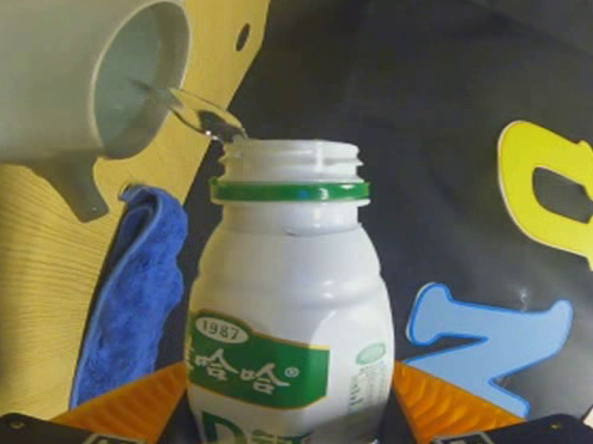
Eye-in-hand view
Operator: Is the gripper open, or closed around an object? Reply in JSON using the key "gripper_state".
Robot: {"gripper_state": "closed around an object"}
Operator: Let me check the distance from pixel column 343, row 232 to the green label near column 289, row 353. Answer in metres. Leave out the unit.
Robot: 0.035
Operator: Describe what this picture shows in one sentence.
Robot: A gripper with orange fingers holds a white bottle with green markings while clear liquid is poured toward its open mouth from a pale cup, with a blue cloth and yellow and blue letter shapes nearby.
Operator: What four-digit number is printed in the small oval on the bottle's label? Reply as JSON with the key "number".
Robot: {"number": "1987"}
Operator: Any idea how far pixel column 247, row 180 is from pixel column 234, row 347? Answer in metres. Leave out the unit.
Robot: 0.046
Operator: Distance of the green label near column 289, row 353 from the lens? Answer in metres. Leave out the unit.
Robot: 0.078
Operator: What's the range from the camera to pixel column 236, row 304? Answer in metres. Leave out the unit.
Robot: 0.081
